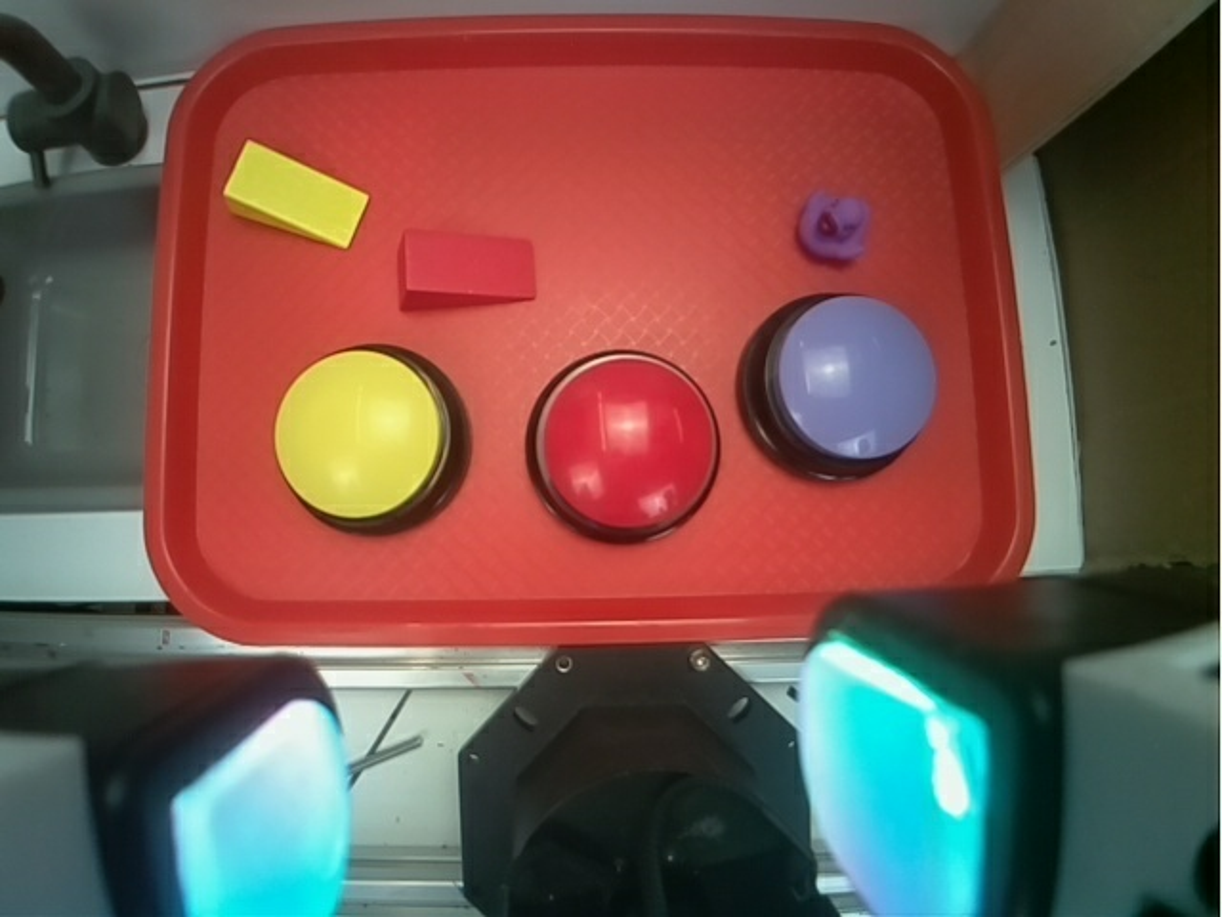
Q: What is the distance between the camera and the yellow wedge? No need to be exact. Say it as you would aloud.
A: Twenty-eight centimetres.
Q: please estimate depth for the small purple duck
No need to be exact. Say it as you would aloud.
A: Twenty-nine centimetres.
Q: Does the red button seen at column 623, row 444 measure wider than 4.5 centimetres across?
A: Yep.
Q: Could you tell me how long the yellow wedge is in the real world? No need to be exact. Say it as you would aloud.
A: Six centimetres.
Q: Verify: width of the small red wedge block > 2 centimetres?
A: Yep.
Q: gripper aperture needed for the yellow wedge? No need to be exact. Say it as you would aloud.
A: Three centimetres.
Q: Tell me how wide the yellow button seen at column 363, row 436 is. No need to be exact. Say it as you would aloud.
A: Seven centimetres.
